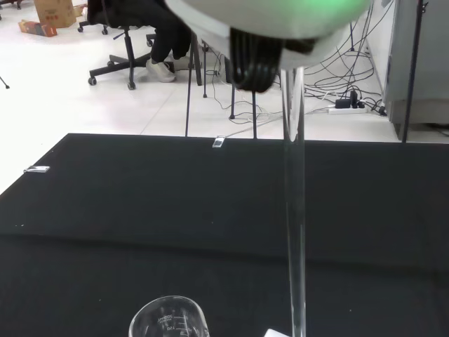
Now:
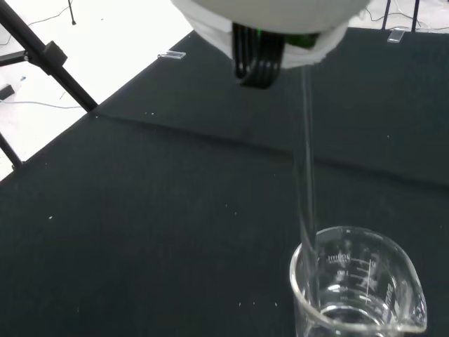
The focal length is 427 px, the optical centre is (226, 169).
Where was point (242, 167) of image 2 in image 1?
[104, 261]
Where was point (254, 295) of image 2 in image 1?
out of view
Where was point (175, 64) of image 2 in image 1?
[40, 178]
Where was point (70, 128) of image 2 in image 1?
out of view
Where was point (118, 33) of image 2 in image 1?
out of view
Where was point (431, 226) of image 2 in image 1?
[238, 284]
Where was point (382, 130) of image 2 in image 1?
[208, 217]
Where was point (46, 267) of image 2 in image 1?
out of view
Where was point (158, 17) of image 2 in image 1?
[20, 114]
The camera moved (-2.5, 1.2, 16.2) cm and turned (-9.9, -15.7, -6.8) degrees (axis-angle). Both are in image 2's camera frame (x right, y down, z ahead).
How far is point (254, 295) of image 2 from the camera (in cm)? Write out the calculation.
Match in image 1: out of view, so can't triangulate
Depth by eye ≈ 34.6 cm
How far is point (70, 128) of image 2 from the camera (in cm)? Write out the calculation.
Match in image 1: out of view, so can't triangulate
Depth by eye ≈ 57.8 cm
